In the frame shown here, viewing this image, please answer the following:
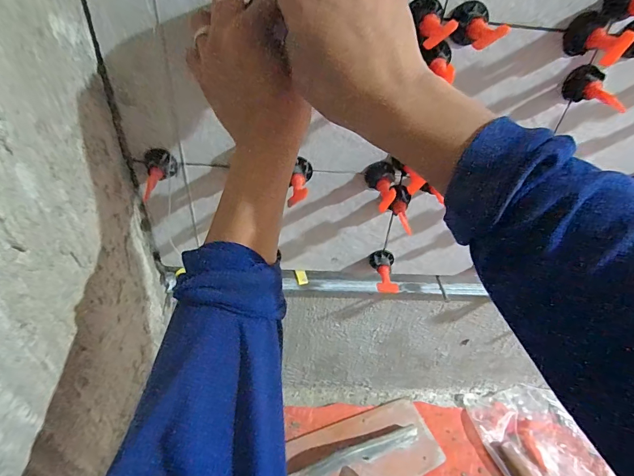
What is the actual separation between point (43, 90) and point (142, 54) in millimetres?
93

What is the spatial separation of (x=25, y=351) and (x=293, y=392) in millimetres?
576

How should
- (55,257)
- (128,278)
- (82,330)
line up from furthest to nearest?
(128,278) > (82,330) > (55,257)

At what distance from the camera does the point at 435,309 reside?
59.9 cm

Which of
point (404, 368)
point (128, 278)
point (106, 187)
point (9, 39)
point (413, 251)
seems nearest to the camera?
point (9, 39)

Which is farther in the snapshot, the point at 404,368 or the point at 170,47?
the point at 404,368

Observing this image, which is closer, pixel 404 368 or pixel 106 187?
pixel 106 187

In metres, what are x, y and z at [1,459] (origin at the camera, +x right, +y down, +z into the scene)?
(-0.184, 0.130, 0.219)

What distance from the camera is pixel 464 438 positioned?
0.707m

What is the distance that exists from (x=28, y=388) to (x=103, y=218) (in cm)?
15.0

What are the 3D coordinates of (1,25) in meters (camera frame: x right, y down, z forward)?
(-0.179, -0.120, 0.226)

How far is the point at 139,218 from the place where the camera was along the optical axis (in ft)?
1.379

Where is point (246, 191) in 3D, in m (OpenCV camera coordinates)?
(-0.048, -0.031, 0.263)

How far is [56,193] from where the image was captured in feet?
0.908

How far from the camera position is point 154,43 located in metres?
0.326

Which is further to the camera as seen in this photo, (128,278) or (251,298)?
(128,278)

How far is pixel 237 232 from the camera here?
26.1cm

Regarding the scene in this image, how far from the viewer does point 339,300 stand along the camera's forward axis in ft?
1.921

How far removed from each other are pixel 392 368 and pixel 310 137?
505mm

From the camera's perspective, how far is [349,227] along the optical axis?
46.1 centimetres

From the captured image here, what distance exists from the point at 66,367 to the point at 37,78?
206 millimetres

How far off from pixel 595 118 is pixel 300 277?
37.0 cm

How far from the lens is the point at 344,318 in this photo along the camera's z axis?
0.615 m
